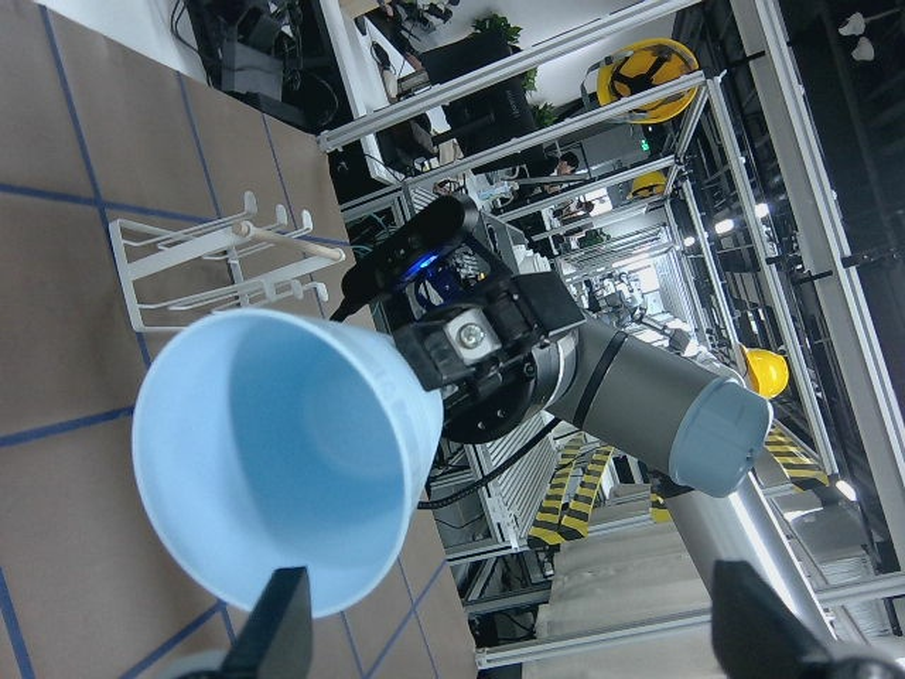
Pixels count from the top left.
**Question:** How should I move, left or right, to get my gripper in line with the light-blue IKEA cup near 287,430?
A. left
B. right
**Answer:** A.

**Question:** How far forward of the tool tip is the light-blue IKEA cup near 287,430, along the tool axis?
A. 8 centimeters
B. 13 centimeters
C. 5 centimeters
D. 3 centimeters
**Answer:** A.

